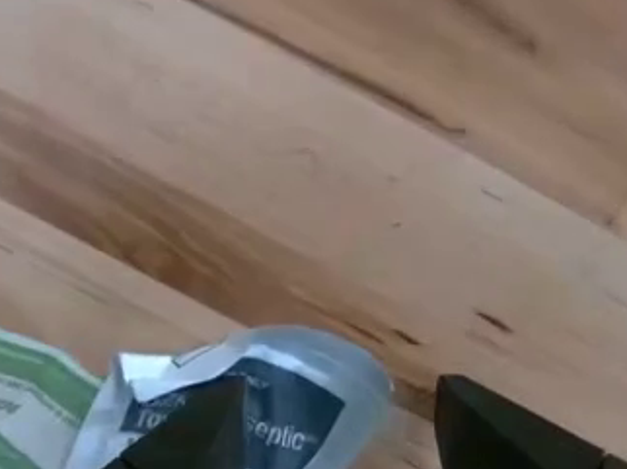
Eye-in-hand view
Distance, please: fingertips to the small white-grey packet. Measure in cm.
0.6 cm
